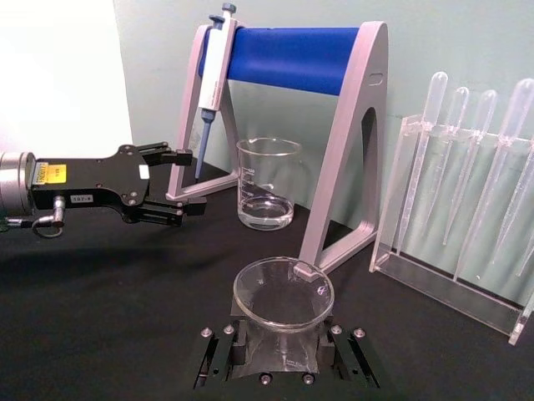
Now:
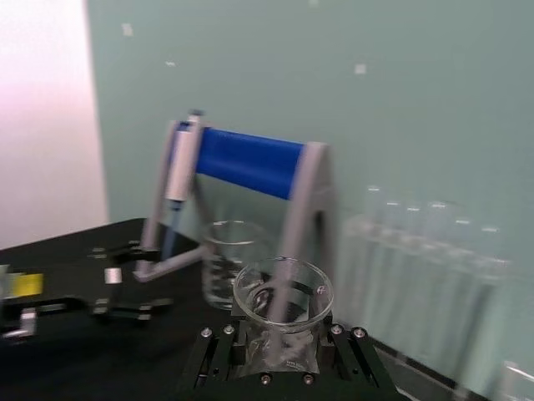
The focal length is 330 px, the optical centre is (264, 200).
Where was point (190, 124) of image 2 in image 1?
[224, 21]
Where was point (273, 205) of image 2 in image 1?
[311, 122]
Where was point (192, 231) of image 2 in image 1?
[221, 158]
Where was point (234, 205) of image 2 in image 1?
[267, 127]
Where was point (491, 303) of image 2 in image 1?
out of view
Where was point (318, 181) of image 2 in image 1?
[373, 70]
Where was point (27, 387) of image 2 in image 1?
[67, 286]
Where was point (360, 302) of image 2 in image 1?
[407, 220]
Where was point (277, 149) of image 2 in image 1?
[325, 37]
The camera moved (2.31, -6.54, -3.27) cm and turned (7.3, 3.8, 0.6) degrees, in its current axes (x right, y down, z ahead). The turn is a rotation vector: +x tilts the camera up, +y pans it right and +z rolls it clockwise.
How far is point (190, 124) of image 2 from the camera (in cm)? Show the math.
Match in image 1: (224, 21)
Lens distortion: small
Corrected for the turn = (224, 21) rotated by (-7.3, -3.8, -0.6) degrees = (203, 71)
Shift in y = 71 - 124 = -53 px
Pixels from centre = 71 - 200 = -129 px
Depth = (focal length * move down - pixels from centre * move ahead) / shift = (330 * (-6.54) - (-129) * (-3.27)) / (-53) = (-2158.2 - 421.83) / (-53) = -2580.03 / (-53) = 48.7 cm
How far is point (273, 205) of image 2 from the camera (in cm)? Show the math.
Match in image 1: (311, 122)
Lens distortion: small
Corrected for the turn = (311, 122) rotated by (-7.3, -3.8, -0.6) degrees = (287, 165)
Shift in y = 165 - 205 = -40 px
Pixels from centre = 165 - 200 = -35 px
Depth = (focal length * move down - pixels from centre * move ahead) / shift = (330 * (-6.54) - (-35) * (-3.27)) / (-40) = (-2158.2 - 114.45) / (-40) = -2272.65 / (-40) = 56.8 cm
